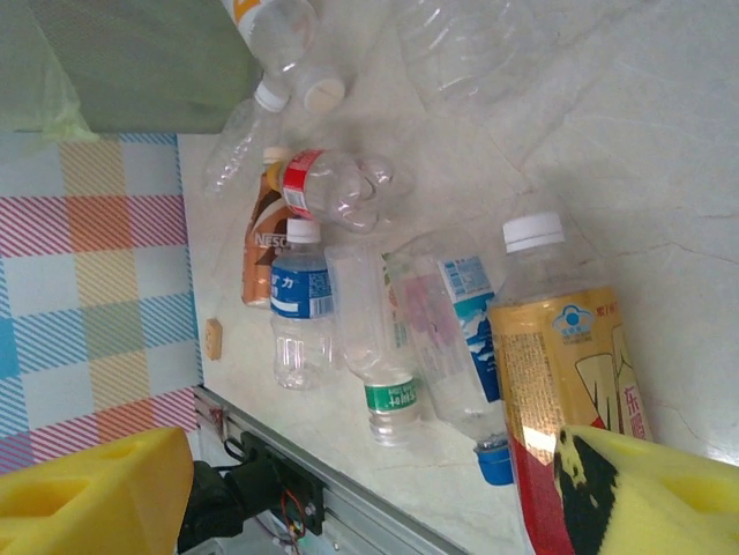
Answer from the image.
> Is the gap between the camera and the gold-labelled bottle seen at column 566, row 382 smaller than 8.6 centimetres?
no
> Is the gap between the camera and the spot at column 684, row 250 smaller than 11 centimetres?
no
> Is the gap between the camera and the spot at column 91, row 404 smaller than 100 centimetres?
yes
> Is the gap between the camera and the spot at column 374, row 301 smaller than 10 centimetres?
no
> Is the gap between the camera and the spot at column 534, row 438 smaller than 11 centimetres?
no
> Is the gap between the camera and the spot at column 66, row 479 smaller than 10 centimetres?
yes
